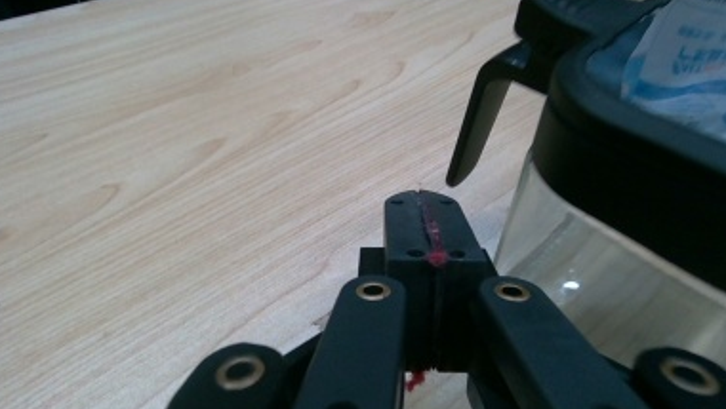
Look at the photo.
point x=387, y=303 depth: 7 cm
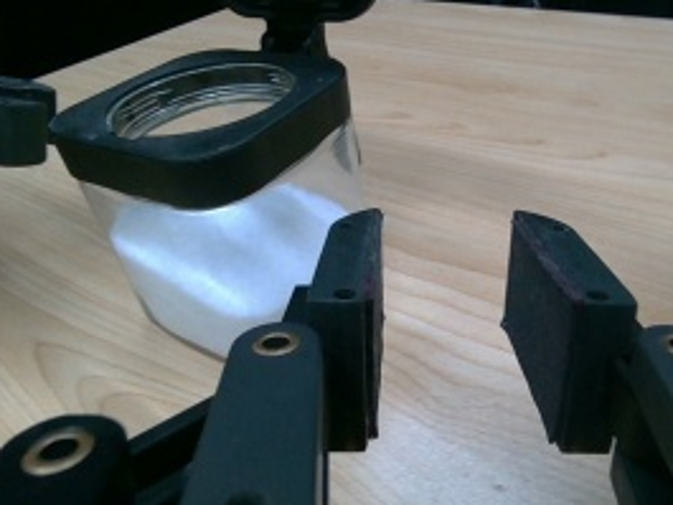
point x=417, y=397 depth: 17 cm
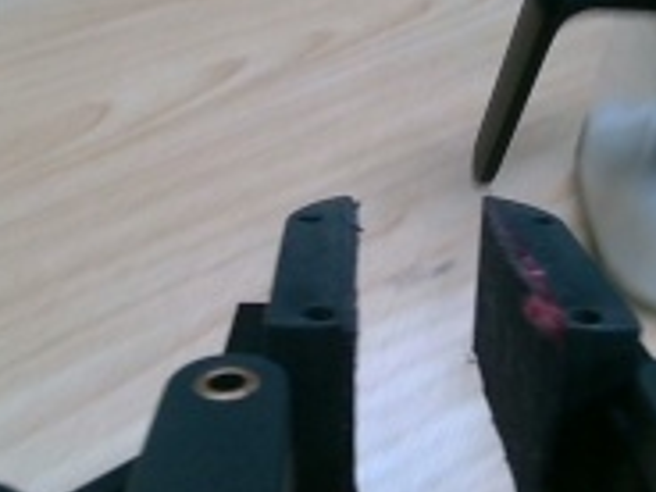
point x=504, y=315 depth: 9 cm
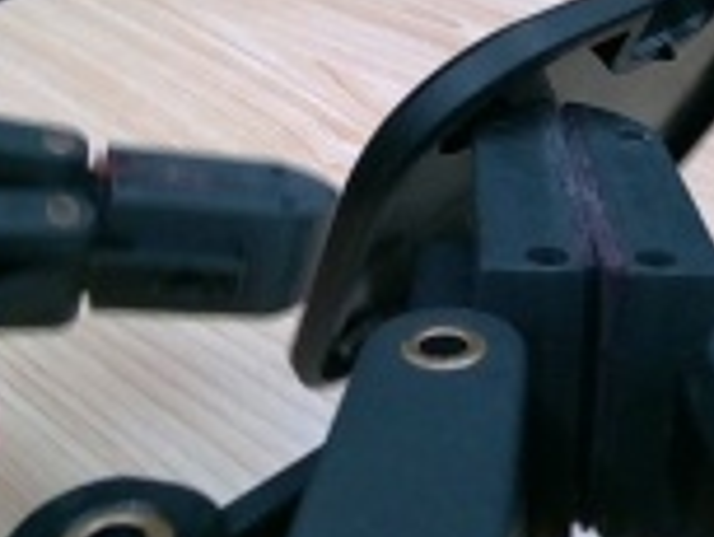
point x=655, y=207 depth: 9 cm
